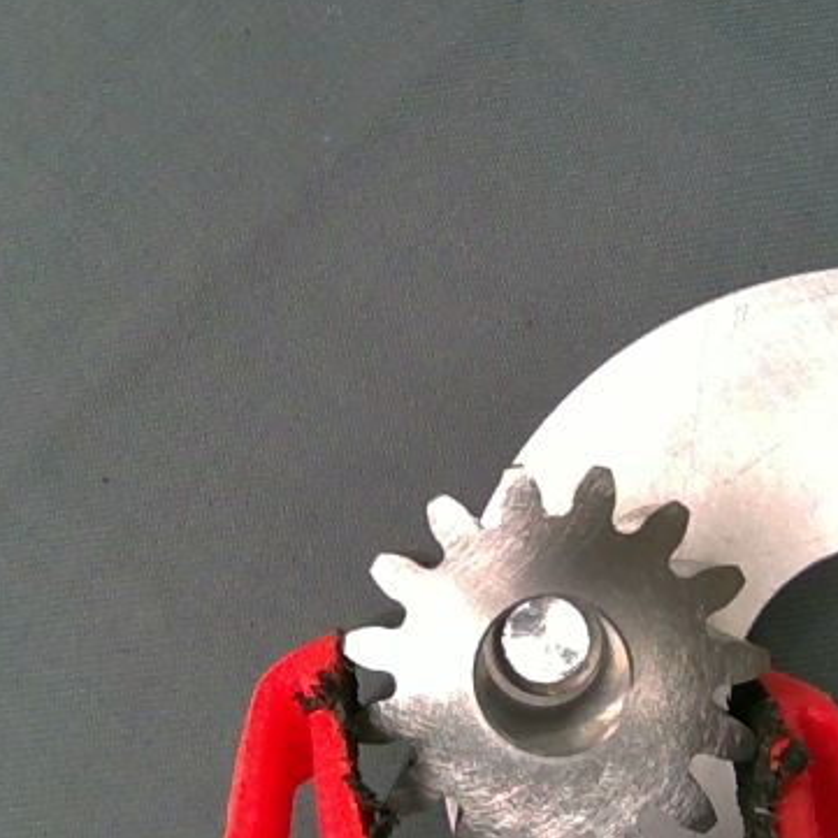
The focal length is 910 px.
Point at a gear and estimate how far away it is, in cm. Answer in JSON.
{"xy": [558, 665], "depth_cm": 9.0}
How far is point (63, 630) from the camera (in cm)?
14.9
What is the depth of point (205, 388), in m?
0.15
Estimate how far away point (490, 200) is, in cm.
15.3
